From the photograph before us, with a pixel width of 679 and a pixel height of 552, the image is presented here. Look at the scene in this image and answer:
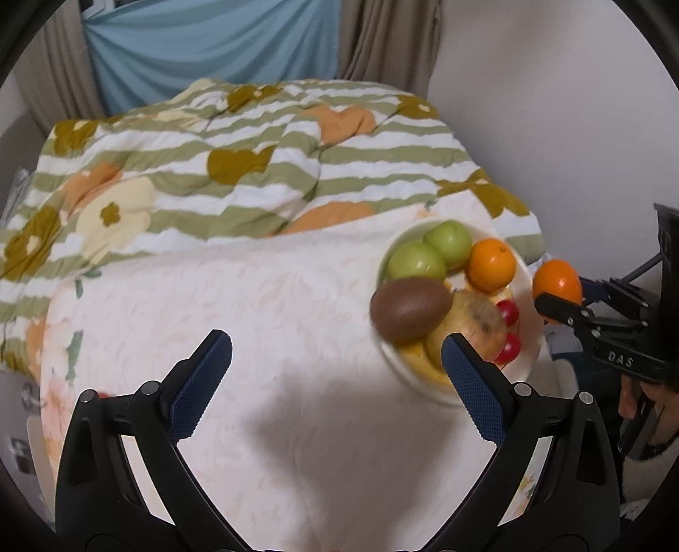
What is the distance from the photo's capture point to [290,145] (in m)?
0.580

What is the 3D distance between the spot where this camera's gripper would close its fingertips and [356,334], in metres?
0.110

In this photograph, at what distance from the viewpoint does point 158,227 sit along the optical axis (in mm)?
492

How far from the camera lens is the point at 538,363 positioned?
0.212 meters

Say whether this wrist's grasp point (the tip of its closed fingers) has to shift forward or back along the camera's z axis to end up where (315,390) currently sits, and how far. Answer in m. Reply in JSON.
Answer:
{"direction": "forward", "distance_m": 0.073}

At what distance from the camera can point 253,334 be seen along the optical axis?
225mm

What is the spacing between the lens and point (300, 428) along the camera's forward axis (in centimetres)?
18.4

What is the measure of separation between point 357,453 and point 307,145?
626mm

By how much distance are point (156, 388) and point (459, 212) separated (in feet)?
1.167

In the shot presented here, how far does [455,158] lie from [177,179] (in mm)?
767

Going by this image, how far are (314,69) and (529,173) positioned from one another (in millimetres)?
1138

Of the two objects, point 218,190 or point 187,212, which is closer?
point 187,212

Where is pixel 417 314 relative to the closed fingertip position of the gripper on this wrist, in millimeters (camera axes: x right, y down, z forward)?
(54, 2, 39)

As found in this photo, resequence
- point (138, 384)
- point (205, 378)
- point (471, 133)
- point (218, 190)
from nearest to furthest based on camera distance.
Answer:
point (205, 378) → point (138, 384) → point (218, 190) → point (471, 133)

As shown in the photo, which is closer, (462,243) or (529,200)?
(462,243)

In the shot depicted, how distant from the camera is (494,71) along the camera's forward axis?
615mm

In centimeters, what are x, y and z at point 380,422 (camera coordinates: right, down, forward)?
(3.7, 14.0, 19.1)

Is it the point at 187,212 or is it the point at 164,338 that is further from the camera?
the point at 187,212

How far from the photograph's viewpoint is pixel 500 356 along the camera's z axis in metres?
0.203

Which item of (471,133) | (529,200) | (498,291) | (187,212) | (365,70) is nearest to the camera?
(498,291)

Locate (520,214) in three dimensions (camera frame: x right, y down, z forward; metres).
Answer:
(0.393, -0.098, 0.459)

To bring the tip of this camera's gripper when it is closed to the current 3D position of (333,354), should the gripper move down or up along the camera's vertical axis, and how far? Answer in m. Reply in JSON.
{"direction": "down", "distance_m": 0.049}

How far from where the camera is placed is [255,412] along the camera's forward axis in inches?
7.39

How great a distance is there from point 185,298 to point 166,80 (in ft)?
4.451

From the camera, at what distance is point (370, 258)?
278 millimetres

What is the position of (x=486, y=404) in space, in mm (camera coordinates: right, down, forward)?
(48, 47, 65)

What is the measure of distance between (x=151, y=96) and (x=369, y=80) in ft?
3.792
